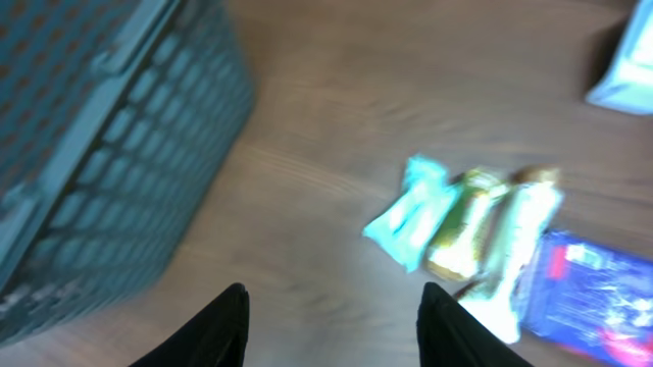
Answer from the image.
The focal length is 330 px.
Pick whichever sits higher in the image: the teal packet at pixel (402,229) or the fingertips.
the teal packet at pixel (402,229)
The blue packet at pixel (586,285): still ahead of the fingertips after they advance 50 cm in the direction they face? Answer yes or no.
no
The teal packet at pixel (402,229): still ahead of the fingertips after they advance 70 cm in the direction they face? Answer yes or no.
no
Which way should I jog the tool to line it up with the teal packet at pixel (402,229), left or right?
right
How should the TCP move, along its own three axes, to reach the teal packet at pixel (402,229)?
9.4 cm right, 16.3 cm down, 28.0 cm forward
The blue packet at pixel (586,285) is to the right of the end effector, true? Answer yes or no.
yes
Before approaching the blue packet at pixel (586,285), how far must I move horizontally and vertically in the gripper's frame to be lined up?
28.0 cm right, 18.2 cm down
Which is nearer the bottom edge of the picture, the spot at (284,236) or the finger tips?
the finger tips
